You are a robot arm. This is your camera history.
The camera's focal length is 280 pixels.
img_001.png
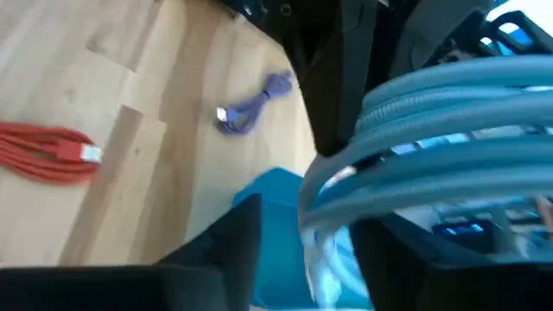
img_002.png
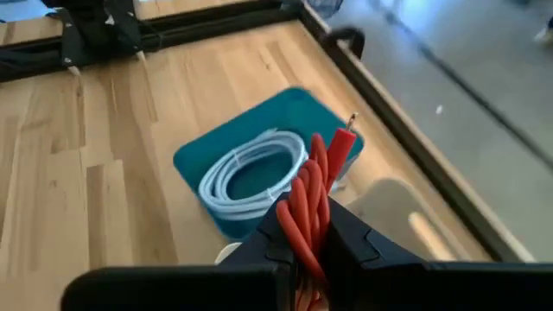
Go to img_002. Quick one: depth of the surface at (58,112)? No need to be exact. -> 41 centimetres
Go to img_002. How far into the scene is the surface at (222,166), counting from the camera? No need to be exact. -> 33 centimetres
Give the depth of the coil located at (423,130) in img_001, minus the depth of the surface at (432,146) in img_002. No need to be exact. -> -31 centimetres
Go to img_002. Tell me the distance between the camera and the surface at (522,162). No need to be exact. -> 141 centimetres
